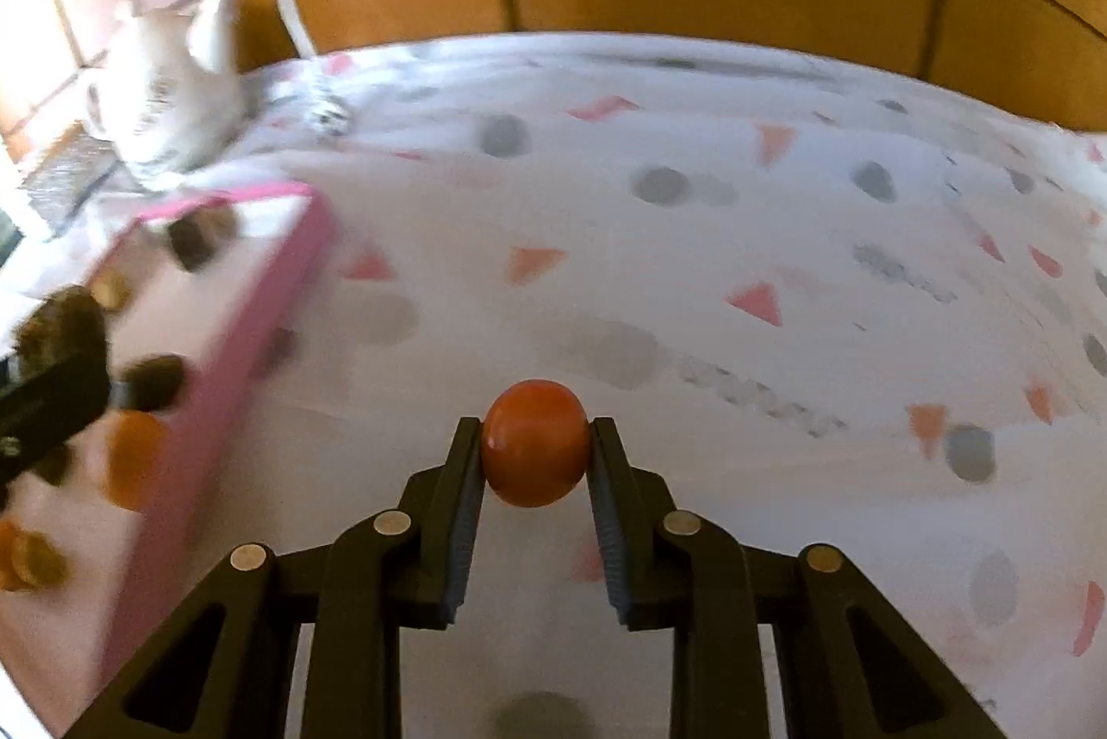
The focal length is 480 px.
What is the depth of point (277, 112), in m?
0.406
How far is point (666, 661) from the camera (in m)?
0.105
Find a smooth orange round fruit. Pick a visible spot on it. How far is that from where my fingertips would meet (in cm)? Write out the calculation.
Where the fingertips would meet: pixel (537, 435), depth ≈ 12.9 cm
Smooth orange round fruit: pixel (534, 439), depth ≈ 10.5 cm
Ahead = object depth - fingertip depth = 10.5 - 12.9 = -2.4 cm
Right of the fingertips ≈ -0.1 cm
Down from the fingertips ≈ -0.6 cm
Straight-line distance = sqrt(ahead^2 + right^2 + down^2) = sqrt((-2.4)^2 + (-0.1)^2 + (-0.6)^2) = 2.5 cm
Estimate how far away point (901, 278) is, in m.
0.188
